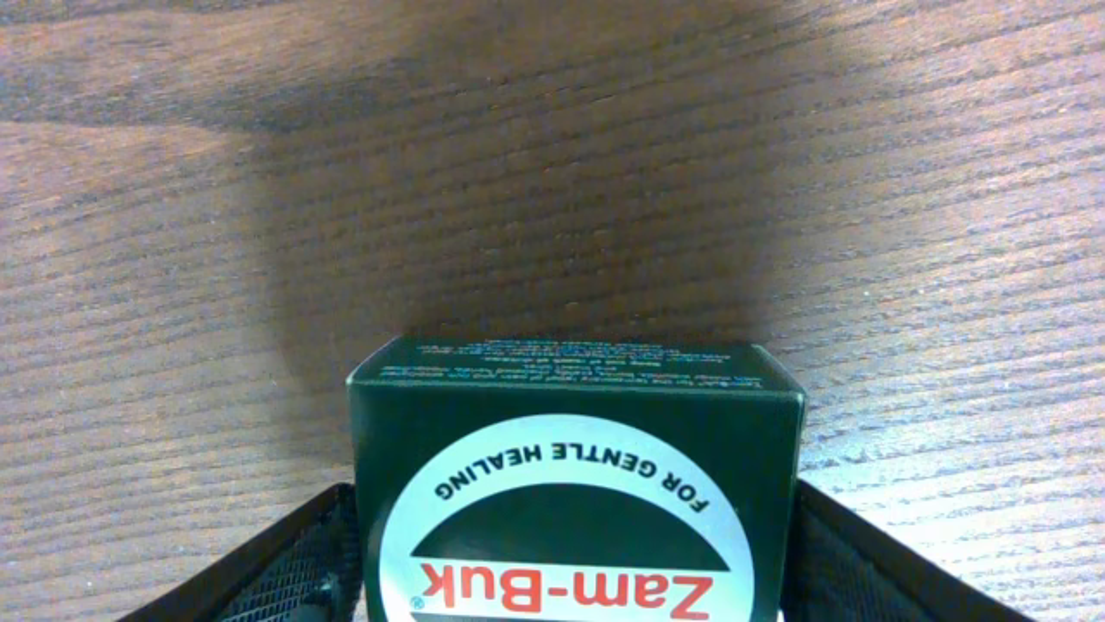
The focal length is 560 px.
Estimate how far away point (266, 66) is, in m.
0.091
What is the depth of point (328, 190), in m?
0.095
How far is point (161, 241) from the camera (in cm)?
9.9
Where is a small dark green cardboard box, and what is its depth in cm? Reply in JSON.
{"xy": [577, 463], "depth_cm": 7.4}
